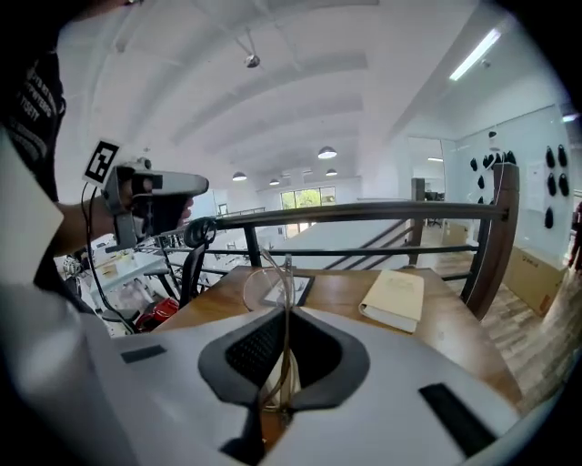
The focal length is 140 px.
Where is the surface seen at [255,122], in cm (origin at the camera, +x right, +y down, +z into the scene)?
(-102.9, -326.9, 318.8)

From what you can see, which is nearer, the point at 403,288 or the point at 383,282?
the point at 403,288

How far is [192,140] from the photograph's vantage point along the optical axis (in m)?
3.236

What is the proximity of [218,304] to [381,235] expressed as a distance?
2.073 m

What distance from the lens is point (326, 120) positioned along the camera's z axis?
3.336 meters

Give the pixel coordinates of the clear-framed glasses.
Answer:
(272, 288)

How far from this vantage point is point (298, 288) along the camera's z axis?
19.55 inches

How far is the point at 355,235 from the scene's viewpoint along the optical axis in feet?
6.362

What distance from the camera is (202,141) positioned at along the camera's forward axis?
344.3cm

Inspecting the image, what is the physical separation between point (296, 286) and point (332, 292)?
139 mm

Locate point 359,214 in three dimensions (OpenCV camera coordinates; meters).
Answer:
(0.297, -0.097, 0.555)

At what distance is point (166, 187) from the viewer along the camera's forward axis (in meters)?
0.127

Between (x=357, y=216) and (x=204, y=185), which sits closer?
(x=204, y=185)

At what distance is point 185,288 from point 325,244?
6.237 ft

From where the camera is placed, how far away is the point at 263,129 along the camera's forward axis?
3570mm

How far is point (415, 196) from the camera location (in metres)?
1.452

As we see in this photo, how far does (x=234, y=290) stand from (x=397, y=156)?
3466mm
